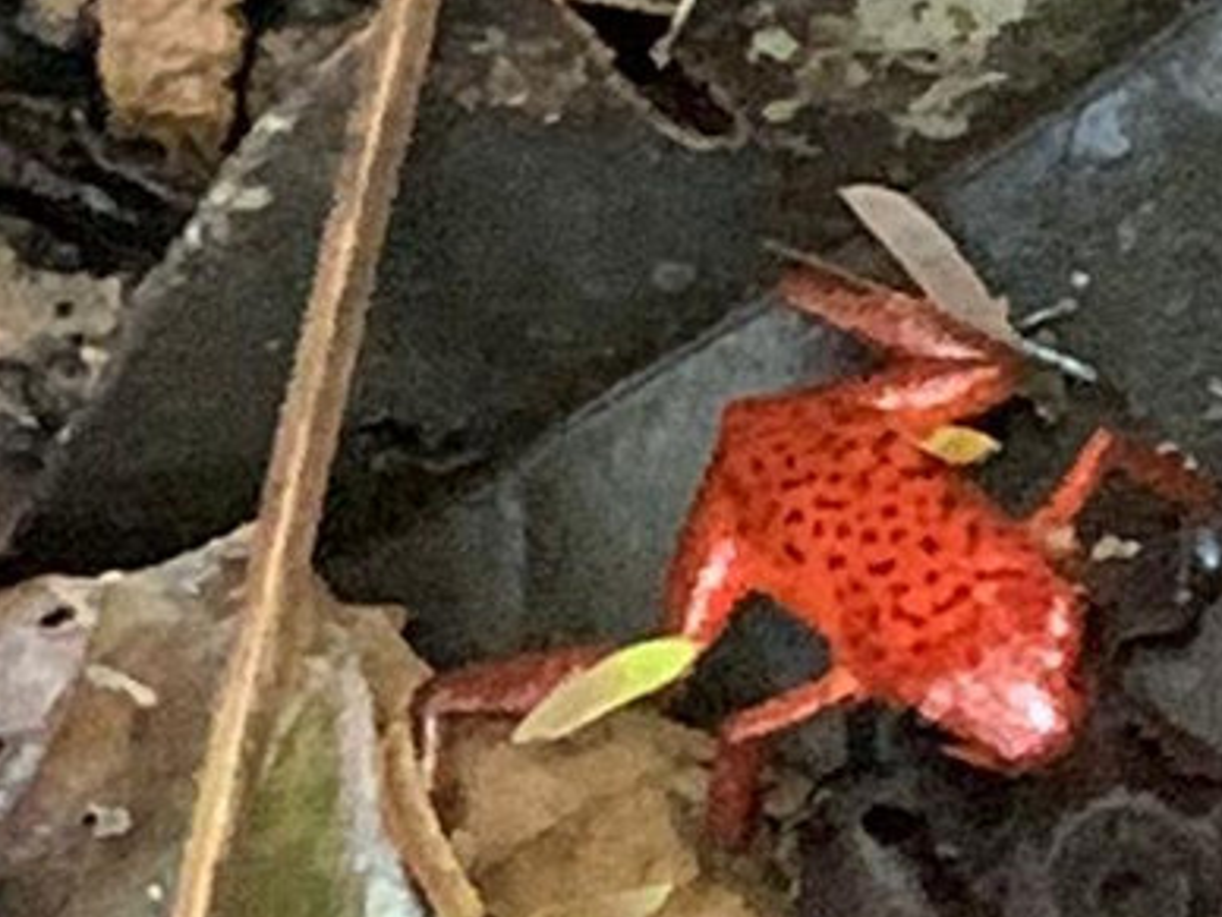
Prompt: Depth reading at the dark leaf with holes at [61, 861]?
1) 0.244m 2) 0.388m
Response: 1)

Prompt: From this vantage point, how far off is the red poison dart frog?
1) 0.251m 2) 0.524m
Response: 1)

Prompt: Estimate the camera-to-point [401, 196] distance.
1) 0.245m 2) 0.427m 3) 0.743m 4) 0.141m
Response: 1)

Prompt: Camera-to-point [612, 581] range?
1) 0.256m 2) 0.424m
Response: 1)

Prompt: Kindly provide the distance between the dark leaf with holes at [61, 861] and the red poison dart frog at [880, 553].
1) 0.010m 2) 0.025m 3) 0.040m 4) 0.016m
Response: 3)

